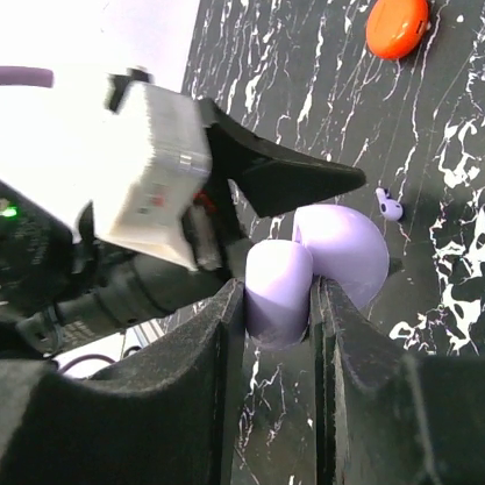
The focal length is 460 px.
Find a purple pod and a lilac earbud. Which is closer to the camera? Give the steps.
Purple pod: pixel (279, 264), depth ≈ 13.0 cm
Lilac earbud: pixel (391, 209), depth ≈ 30.7 cm
Compare the depths: 13.0 < 30.7
Closer to the camera: purple pod
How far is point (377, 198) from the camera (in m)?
0.334
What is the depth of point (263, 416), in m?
0.427
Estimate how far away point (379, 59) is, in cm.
35.0
